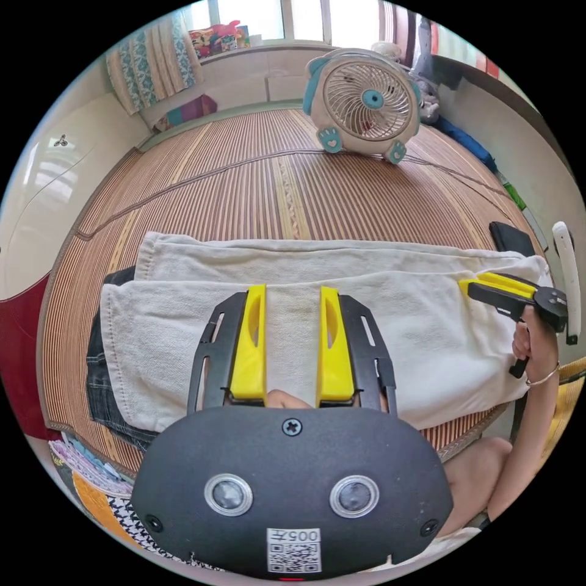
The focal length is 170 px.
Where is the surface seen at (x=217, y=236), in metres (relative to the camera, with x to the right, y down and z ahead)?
(-0.142, -0.111, 0.284)

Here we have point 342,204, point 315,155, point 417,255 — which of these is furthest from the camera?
point 315,155

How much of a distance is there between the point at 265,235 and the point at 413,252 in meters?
0.25

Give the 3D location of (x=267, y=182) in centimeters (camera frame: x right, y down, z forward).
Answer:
(-6.1, -25.7, 33.1)

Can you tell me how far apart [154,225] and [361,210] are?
47.5 cm

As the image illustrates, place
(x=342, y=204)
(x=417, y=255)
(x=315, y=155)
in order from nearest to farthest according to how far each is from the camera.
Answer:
(x=417, y=255) → (x=342, y=204) → (x=315, y=155)

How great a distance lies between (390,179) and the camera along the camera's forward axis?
33.4 cm

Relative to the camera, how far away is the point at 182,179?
1.235 feet

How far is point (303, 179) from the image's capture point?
1.082 ft

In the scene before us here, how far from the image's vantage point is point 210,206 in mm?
318

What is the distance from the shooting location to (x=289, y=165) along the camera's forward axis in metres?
0.35

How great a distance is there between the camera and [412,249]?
24.8cm

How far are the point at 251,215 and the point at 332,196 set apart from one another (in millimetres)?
166

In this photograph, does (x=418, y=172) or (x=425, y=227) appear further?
(x=418, y=172)

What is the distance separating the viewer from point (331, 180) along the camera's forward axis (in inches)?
12.89

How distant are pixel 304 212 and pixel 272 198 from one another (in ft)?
0.26

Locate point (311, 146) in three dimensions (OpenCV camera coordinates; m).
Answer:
(0.048, -0.441, 0.389)

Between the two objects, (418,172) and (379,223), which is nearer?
(379,223)

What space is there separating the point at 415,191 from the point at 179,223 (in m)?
0.57

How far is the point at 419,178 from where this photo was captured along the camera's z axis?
13.48 inches

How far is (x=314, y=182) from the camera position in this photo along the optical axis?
0.33m

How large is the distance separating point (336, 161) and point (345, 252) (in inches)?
12.36

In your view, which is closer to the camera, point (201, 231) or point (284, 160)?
point (201, 231)
